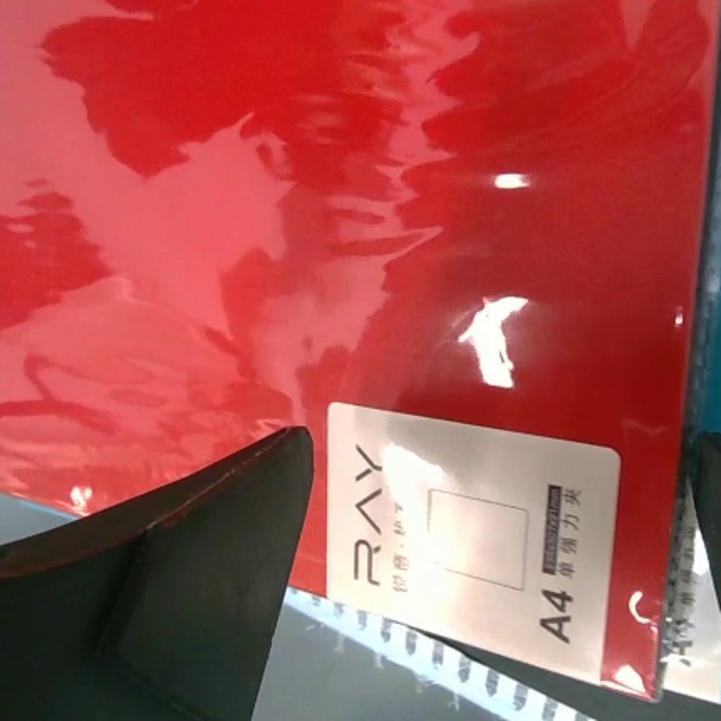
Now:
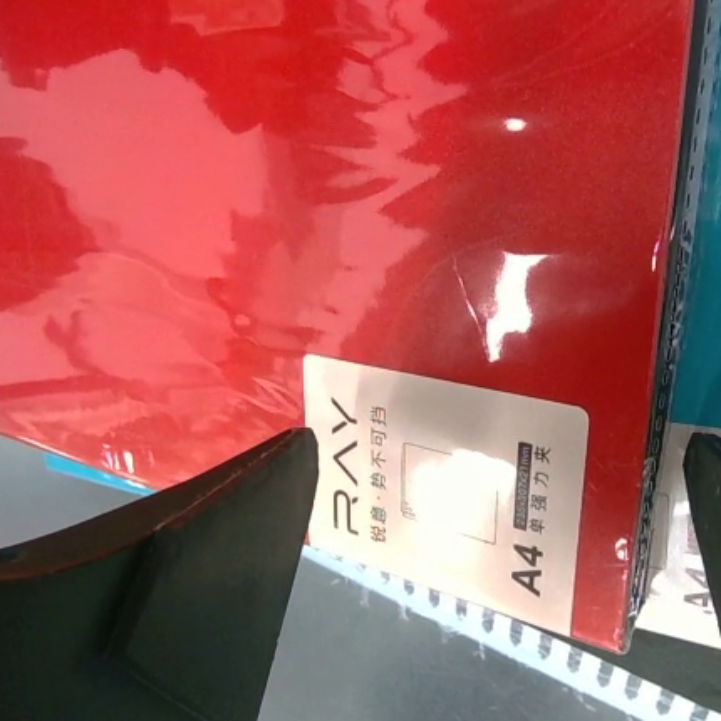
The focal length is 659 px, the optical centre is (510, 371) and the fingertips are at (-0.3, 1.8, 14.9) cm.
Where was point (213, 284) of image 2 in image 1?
[221, 328]
